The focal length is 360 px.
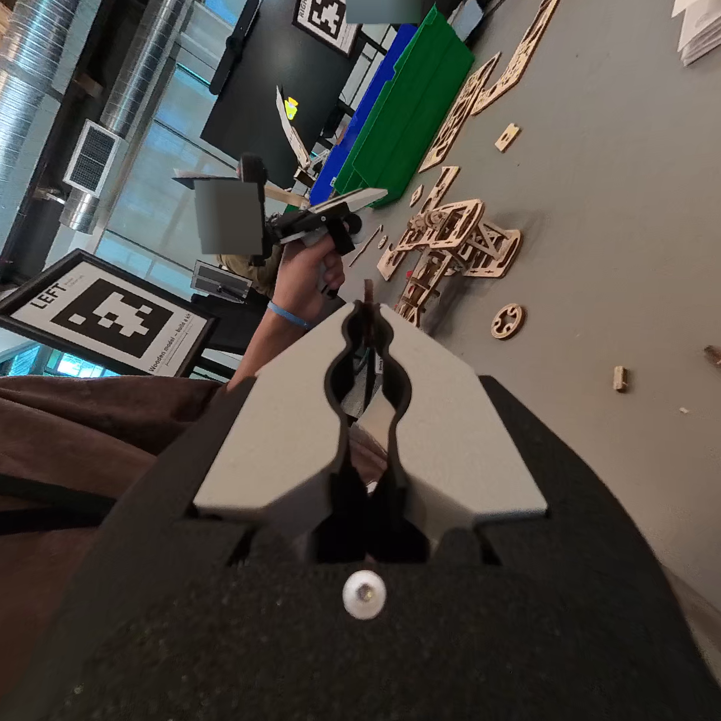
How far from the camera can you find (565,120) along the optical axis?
0.906 feet

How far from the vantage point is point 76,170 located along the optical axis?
12.481 ft

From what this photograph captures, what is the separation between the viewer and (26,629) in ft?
0.770

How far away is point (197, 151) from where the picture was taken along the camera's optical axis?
15.560 feet

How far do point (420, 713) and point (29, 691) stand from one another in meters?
0.047

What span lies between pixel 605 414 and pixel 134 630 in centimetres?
17.2

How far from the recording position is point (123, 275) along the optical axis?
2.609 ft

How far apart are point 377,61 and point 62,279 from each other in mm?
5606

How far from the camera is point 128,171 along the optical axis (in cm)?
463.1

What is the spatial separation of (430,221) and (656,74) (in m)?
0.160

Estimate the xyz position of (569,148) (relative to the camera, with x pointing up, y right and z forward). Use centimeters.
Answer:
(15.8, 15.5, 25.6)

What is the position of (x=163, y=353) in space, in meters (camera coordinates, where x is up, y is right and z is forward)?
(0.019, -0.388, 0.737)

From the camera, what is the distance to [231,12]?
4302mm

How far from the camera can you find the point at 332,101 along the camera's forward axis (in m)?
3.539

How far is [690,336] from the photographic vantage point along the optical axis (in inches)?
5.41

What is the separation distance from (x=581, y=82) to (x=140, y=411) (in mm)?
548

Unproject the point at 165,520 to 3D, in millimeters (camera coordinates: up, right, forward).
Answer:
(-27, -33, 65)

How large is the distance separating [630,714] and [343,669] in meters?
0.032
